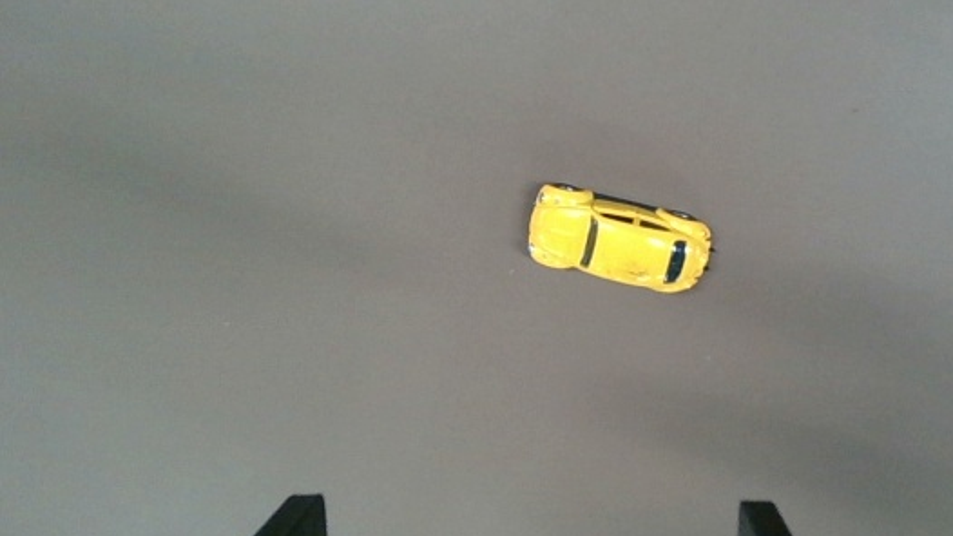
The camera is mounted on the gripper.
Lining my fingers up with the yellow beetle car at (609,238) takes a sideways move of 2.7 cm to the right.
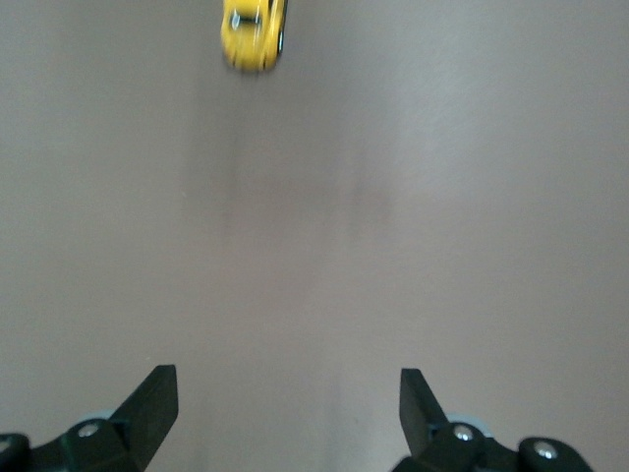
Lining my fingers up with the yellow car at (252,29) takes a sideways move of 3.7 cm to the left.
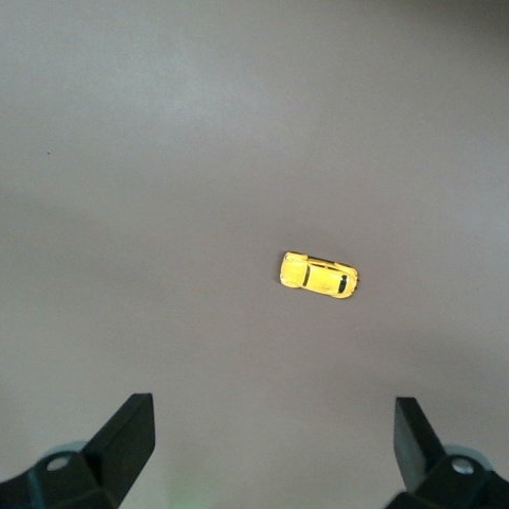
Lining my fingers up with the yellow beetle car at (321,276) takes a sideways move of 3.7 cm to the right.
